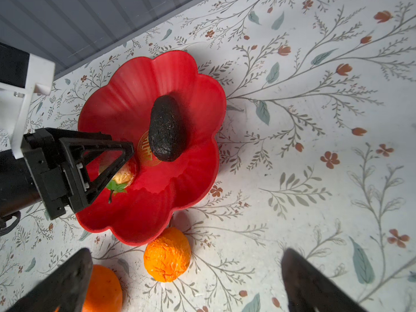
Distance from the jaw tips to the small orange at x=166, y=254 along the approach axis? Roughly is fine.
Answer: Roughly 7 cm.
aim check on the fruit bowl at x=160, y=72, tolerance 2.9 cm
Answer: No.
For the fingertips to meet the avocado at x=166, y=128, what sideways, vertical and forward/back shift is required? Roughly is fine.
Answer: 2 cm left / 0 cm up / 16 cm forward.
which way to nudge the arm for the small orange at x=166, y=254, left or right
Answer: Left.
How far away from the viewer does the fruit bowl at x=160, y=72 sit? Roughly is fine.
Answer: Roughly 29 cm.
